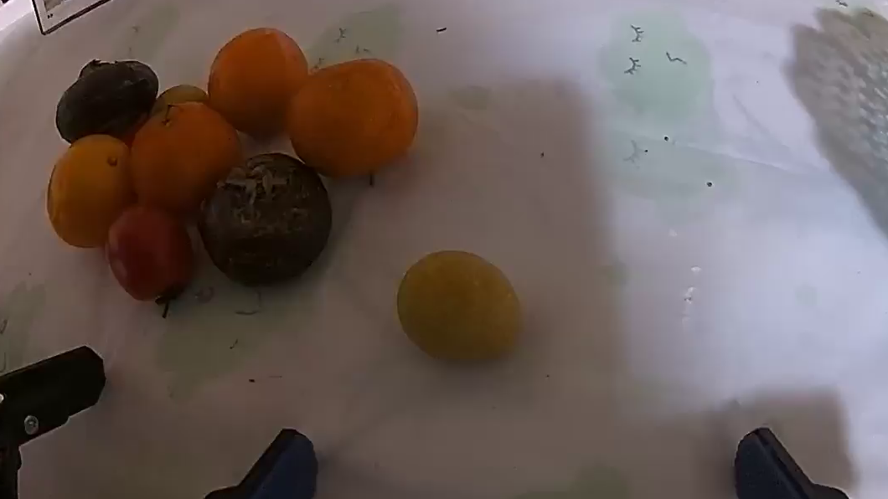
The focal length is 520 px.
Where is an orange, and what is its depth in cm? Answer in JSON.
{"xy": [352, 119], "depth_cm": 12.7}
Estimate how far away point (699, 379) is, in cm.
11.9
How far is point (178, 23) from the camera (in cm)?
21.2
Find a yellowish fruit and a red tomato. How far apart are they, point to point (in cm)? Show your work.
Yellowish fruit: at (459, 311), depth ~ 11.1 cm
Red tomato: at (152, 259), depth ~ 11.7 cm
Difference across the image ~ 9.0 cm
Depth difference = 11.7 - 11.1 = 0.6 cm
Distance = sqrt(difference across the image**2 + depth difference**2) = sqrt(9.0**2 + 0.6**2) = 9.0 cm
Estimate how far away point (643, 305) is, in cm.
12.9
